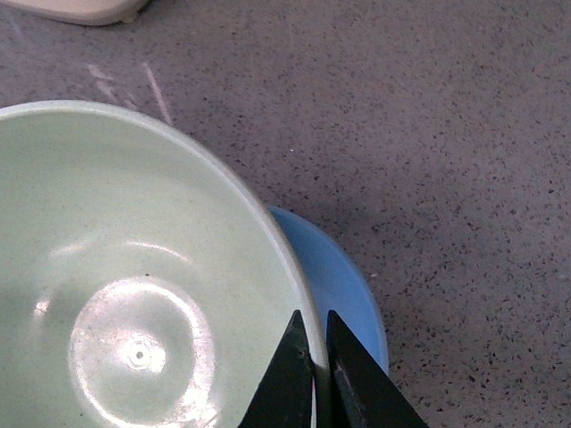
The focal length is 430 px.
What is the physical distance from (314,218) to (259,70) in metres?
0.11

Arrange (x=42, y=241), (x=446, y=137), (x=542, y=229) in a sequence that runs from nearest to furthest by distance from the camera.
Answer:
(x=42, y=241)
(x=542, y=229)
(x=446, y=137)

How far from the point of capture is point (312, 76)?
11.34 inches

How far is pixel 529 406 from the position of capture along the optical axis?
206 mm

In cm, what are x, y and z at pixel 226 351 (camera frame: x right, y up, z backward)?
(-1.9, -4.5, -13.9)

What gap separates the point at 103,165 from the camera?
0.12 metres

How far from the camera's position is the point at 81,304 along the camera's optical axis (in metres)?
0.15

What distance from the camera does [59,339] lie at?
146mm

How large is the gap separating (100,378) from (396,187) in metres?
0.18

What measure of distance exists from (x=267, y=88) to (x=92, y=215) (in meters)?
0.18

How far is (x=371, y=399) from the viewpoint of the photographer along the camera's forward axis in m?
0.07

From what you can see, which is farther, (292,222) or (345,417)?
(292,222)

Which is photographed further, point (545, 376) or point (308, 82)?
point (308, 82)

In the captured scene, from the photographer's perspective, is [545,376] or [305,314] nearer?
[305,314]

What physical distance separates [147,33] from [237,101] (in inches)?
3.71

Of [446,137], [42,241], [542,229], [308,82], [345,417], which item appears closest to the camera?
[345,417]

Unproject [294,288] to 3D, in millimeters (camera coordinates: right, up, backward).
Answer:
(2, -15, -89)

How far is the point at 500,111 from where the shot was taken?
0.880ft

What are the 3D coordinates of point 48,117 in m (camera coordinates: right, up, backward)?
(-0.053, 0.022, -0.095)

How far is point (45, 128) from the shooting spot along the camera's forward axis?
0.10 m

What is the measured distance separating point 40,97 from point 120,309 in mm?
221

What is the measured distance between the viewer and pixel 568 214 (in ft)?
0.79

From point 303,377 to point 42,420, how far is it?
0.11 m
